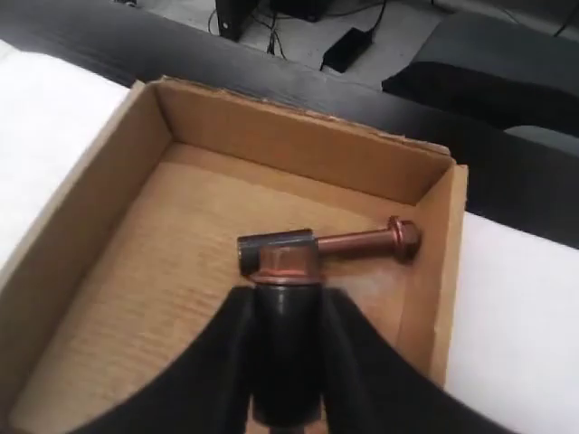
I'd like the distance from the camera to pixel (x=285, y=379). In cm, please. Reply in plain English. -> From where the picture was taken, pixel (x=285, y=379) is about 10.5 centimeters away.
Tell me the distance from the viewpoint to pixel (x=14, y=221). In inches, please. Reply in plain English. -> Seen from the camera, pixel (x=14, y=221) lies at a depth of 9.1 inches.
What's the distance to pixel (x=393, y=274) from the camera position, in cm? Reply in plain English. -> Seen from the camera, pixel (x=393, y=274) lies at a depth of 21.6 centimeters.
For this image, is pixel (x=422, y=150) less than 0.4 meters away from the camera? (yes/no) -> Yes.
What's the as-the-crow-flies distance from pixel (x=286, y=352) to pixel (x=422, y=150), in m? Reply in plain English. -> Pixel (x=286, y=352) and pixel (x=422, y=150) sit about 0.132 meters from each other.
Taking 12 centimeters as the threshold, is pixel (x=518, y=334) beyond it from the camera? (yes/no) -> Yes.
